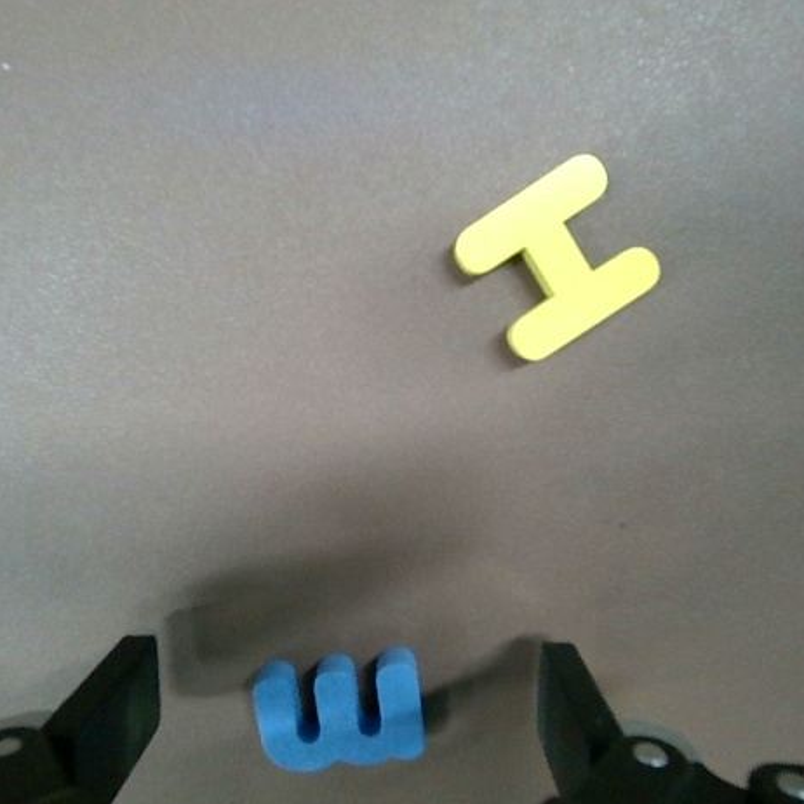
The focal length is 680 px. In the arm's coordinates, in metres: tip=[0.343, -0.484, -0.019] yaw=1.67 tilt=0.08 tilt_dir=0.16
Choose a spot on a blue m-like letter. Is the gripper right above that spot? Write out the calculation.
Blue m-like letter: pixel (340, 710)
Where the gripper would land: (349, 676)
Error right in the image: about -0.001 m
Error up in the image: about 0.002 m
Image right, in the arm's axes = (cos(yaw), sin(yaw)) = (cos(1.67), sin(1.67)) = (-0.099, 0.995)
Image up, in the arm's axes = (-sin(yaw), cos(yaw)) = (-0.995, -0.099)
Move = error right * image right + error up * image up = -0.001 * (-0.099, 0.995) + 0.002 * (-0.995, -0.099) = (-0.002, -0.001) m
Goal = tip + move = (0.343, -0.484) + (-0.002, -0.001) = (0.341, -0.485) m
Distance to move = sqrt((-0.002)^2 + (-0.001)^2) = 0.002 m
Lined up (within 0.02 m)? 0.002 < 0.02, so yes
